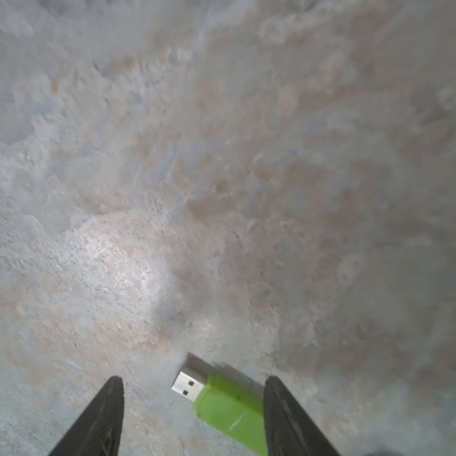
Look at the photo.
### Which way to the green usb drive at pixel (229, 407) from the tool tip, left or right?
Right.

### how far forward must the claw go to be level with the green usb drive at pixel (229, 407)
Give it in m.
0.005 m.

